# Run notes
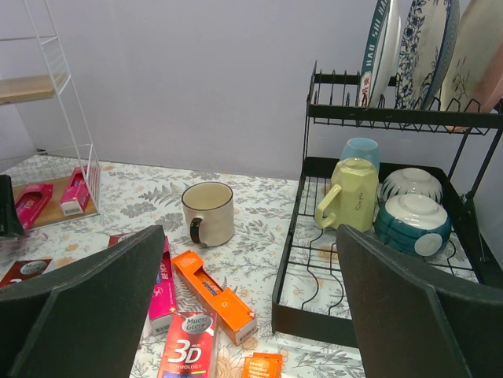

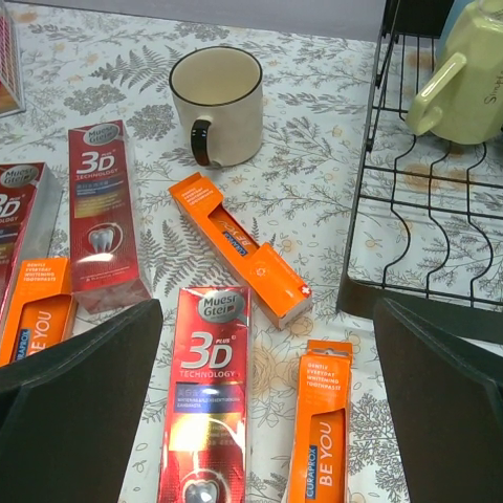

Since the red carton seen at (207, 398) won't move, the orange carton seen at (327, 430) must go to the left in the image to meet it.
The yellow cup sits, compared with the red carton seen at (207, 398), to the right in the photo.
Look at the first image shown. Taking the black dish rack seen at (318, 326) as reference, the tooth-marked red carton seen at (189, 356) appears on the left side in the photo.
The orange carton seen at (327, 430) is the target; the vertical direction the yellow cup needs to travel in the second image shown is down.
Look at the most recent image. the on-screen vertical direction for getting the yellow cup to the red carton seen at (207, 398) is down
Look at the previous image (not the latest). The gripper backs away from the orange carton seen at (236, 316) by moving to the right.
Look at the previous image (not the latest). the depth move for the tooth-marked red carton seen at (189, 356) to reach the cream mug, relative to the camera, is farther
